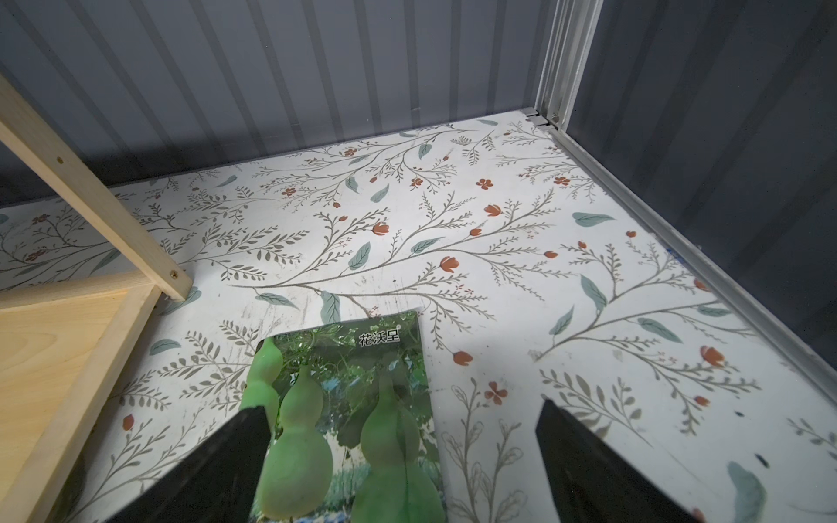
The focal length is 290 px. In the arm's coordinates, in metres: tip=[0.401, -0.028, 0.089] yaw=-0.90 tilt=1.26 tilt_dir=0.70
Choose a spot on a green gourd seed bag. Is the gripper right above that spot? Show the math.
Green gourd seed bag: pixel (340, 408)
Where the gripper would land: (420, 479)
Offset right in the picture ≈ -0.047 m
Offset up in the picture ≈ 0.034 m
Picture right, in the arm's axes = (cos(yaw), sin(yaw)) = (cos(-0.90), sin(-0.90)) = (0.622, -0.783)
Picture up, in the arm's axes = (-sin(yaw), cos(yaw)) = (0.783, 0.622)
Move = offset right × picture right + offset up × picture up = -0.047 × (0.622, -0.783) + 0.034 × (0.783, 0.622) = (-0.003, 0.058) m
Goal = tip + move = (0.401, -0.028) + (-0.003, 0.058) = (0.398, 0.030) m
Length of the move = √((-0.003)² + 0.058²) = 0.058 m
Lined up (within 0.02 m)? 0.058 ≥ 0.02, so no
